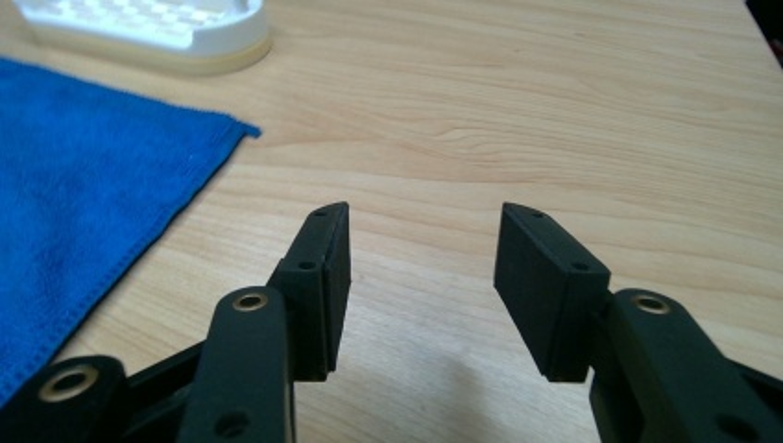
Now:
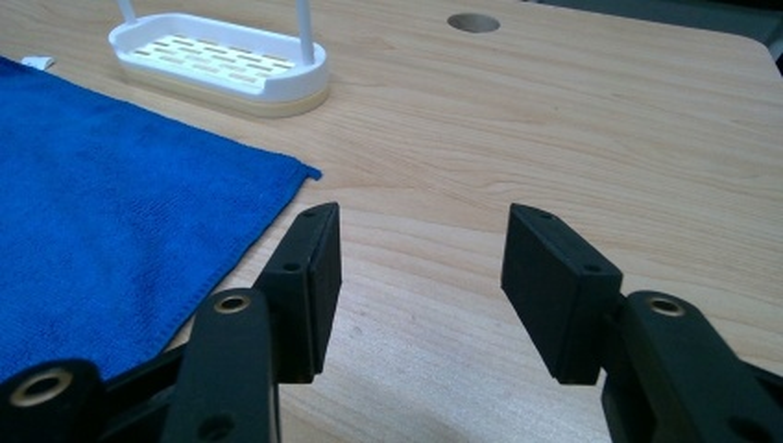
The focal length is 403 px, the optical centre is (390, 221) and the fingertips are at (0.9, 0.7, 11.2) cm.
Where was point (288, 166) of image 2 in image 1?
[221, 124]
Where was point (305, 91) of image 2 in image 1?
[241, 43]
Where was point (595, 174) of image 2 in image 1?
[558, 115]
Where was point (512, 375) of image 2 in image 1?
[470, 330]
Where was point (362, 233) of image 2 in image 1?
[306, 191]
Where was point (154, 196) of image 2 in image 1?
[65, 165]
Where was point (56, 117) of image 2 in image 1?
out of view
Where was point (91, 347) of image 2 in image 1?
out of view
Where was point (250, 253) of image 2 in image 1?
[179, 220]
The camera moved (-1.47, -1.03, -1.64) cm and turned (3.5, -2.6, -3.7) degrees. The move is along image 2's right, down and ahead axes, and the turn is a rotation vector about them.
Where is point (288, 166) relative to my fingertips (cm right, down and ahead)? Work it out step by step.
Same point in image 1: (221, 124)
Lens distortion: small
Without the rotation = (221, 124) rotated by (-3.5, 2.6, 3.7) degrees = (250, 141)
Disparity in x = 250 − 288 = -38 px
Pixels from centre = 250 − 390 = -140 px
Depth = (focal length × move right − pixels from centre × move ahead) / disparity = (403 × (-1.47) − (-140) × (-1.64)) / (-38) = (-592.41 − 229.6) / (-38) = -822.01 / (-38) = 21.6 cm
Right of the camera = (x − centre x) × depth / focal length = (288 − 390) × 21.6 / 403 = -5.5 cm
Down from the camera = (y − centre y) × depth / focal length = (166 − 221) × 21.6 / 403 = -2.9 cm
From the fingertips = (right, down, depth) − fingertips = (-5.5, -2.9, 21.6) − (0.9, 0.7, 11.2) = (-6.4, -3.6, 10.4) cm
Between the fingers? no
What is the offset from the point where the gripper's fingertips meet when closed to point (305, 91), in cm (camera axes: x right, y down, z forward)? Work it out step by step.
Same point in image 1: (241, 43)
Lens distortion: small
Without the rotation = (241, 43) rotated by (-3.5, 2.6, 3.7) degrees = (275, 66)
Disparity in x = 275 − 305 = -30 px
Pixels from centre = 275 − 390 = -115 px
Depth = (focal length × move right − pixels from centre × move ahead) / disparity = (403 × (-1.47) − (-115) × (-1.64)) / (-30) = (-592.41 − 188.6) / (-30) = -781.01 / (-30) = 26.0 cm
Right of the camera = (x − centre x) × depth / focal length = (305 − 390) × 26.0 / 403 = -5.5 cm
Down from the camera = (y − centre y) × depth / focal length = (91 − 221) × 26.0 / 403 = -8.4 cm
From the fingertips = (right, down, depth) − fingertips = (-5.5, -8.4, 26.0) − (0.9, 0.7, 11.2) = (-6.4, -9.1, 14.8) cm
Between the fingers? no
